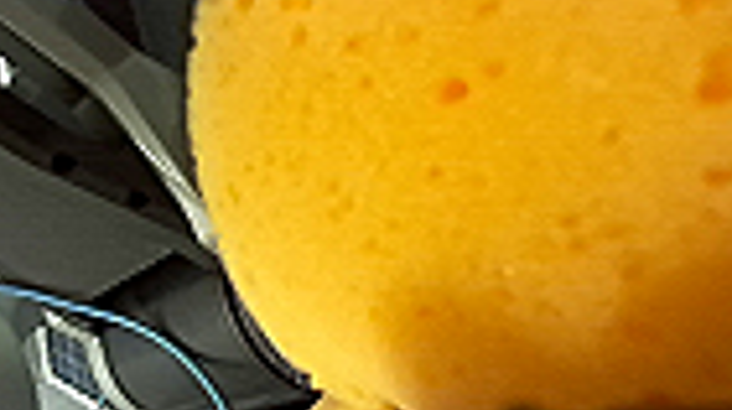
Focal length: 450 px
- How far off is point x=147, y=96 from whoever took this picture? (in inches) Leave out the unit.
= 8.2
- Need to know the nearer one: point x=147, y=376 or point x=225, y=319.
= point x=225, y=319
- Estimate how far from the lens point x=137, y=371 is. (in inches) Leave out the unit.
= 10.2
- Need depth of point x=127, y=90 from the camera. (in inches) Leave out the unit.
= 8.0
- Is distance camera to point x=80, y=262 smaller than 20 inches? Answer yes or no.
= yes
